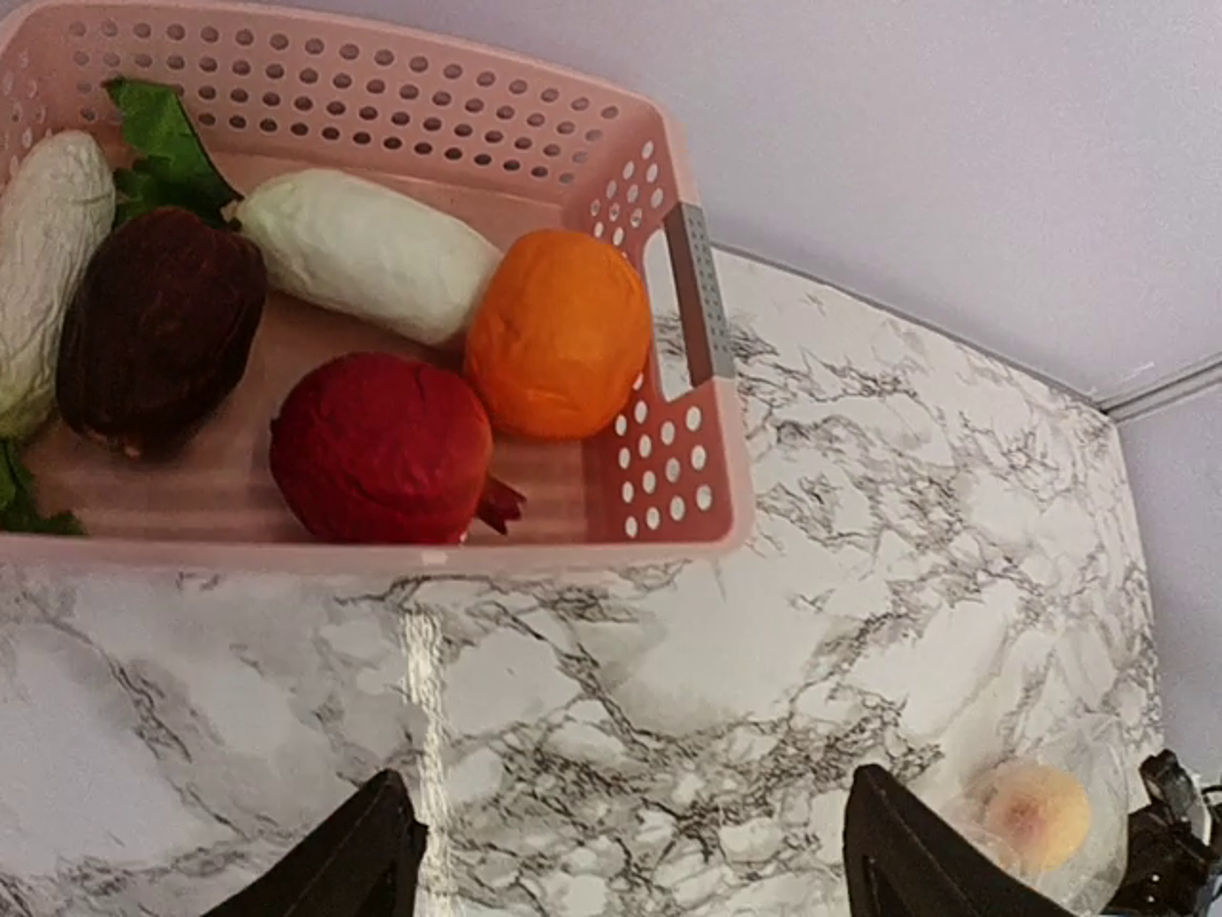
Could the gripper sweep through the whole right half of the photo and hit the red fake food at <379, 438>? No.
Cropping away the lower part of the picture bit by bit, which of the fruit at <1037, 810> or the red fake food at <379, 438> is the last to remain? The red fake food.
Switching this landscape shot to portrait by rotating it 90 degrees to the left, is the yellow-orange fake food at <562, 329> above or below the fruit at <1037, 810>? Below.
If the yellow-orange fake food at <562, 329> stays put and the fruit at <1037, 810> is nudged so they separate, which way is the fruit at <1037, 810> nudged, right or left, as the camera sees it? Right.
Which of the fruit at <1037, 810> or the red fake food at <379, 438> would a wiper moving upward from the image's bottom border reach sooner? The fruit.
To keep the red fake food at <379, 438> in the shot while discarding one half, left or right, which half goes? Right.
